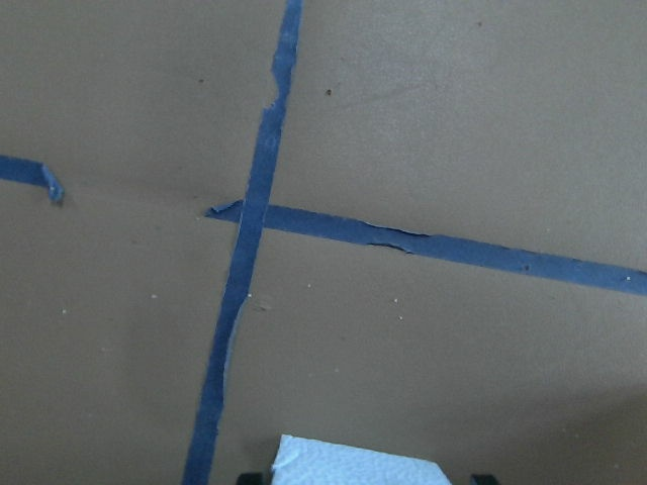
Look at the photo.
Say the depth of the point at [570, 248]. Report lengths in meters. 0.19
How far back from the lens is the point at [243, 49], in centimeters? 20
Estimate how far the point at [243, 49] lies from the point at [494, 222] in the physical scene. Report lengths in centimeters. 13
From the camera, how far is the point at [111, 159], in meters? 0.19
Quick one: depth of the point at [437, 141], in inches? 8
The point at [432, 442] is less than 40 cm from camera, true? Yes
